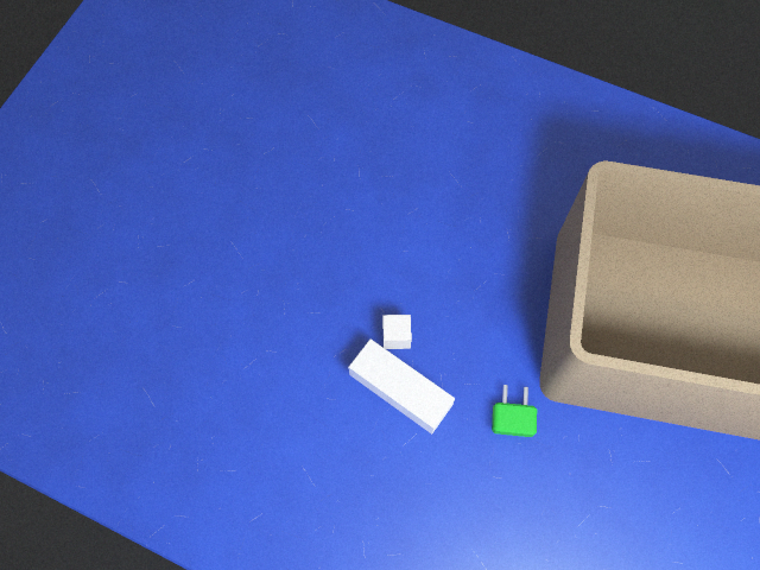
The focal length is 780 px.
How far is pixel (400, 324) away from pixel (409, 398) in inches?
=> Around 3 inches
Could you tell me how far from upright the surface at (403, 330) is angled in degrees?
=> Around 90 degrees
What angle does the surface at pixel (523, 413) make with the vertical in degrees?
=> Around 89 degrees
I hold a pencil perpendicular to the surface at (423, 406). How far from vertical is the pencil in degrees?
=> Around 0 degrees
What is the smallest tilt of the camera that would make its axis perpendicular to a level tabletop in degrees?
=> Around 22 degrees
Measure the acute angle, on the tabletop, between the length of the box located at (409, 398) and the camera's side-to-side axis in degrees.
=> Around 36 degrees
